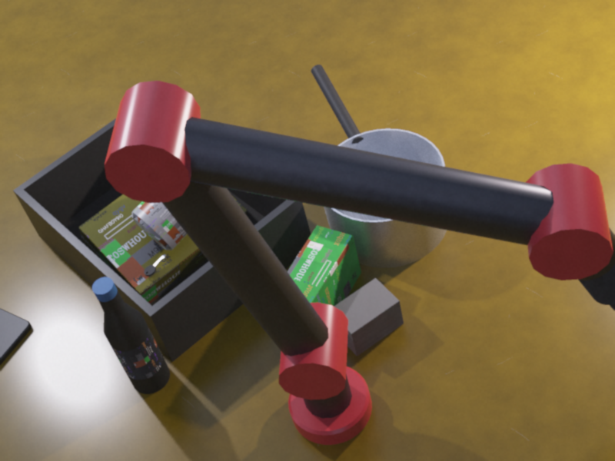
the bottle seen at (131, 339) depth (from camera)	1.5 meters
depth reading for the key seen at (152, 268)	1.7 meters
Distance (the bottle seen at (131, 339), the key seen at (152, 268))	0.2 meters
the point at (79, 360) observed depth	1.7 meters
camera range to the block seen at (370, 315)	1.5 meters
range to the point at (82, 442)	1.6 meters
